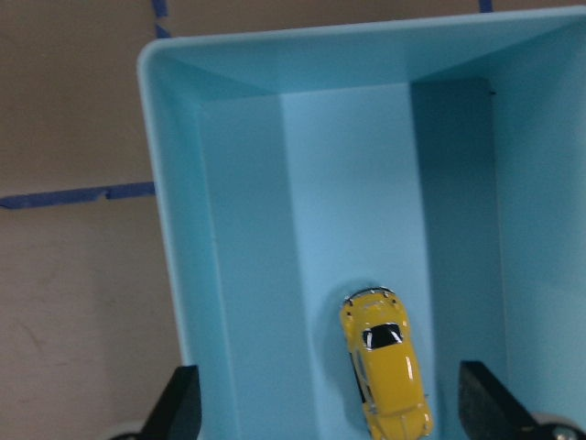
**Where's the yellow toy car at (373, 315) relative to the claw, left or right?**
Right

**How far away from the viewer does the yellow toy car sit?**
~297 mm

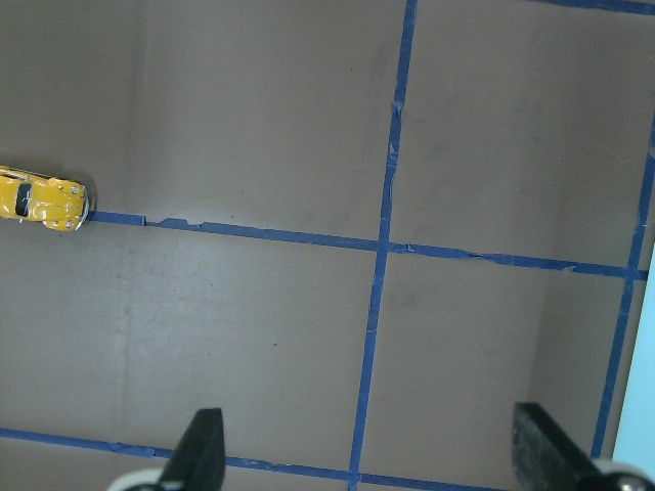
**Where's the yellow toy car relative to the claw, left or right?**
Left

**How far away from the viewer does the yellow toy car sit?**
~430 mm

